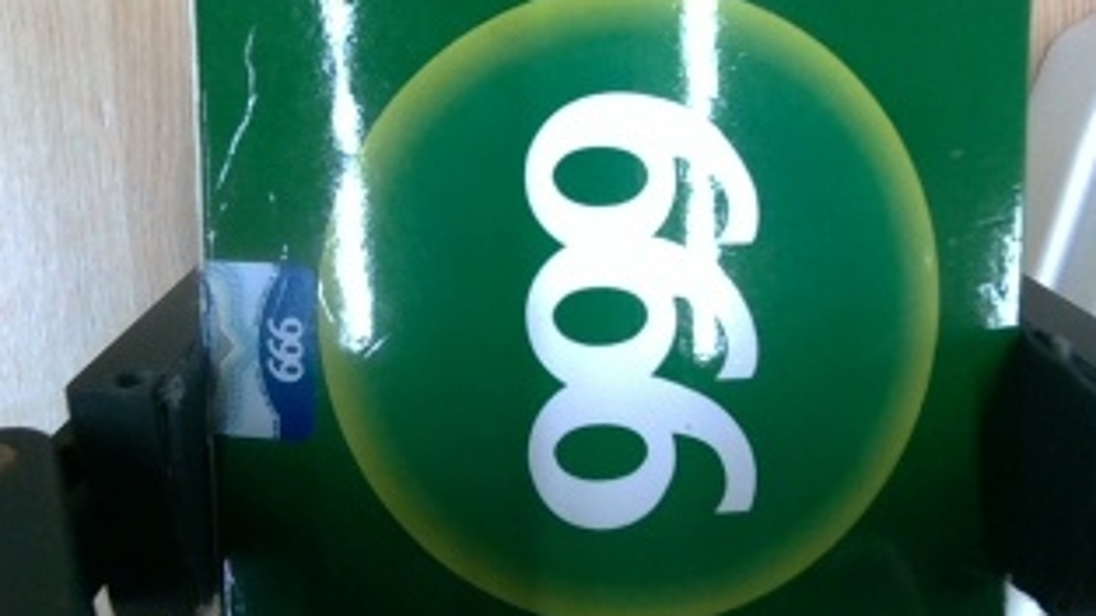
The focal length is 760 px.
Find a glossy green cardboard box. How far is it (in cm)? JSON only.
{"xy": [611, 54], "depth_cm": 6.9}
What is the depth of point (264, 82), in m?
0.068
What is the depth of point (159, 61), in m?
0.132
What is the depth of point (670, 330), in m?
0.072
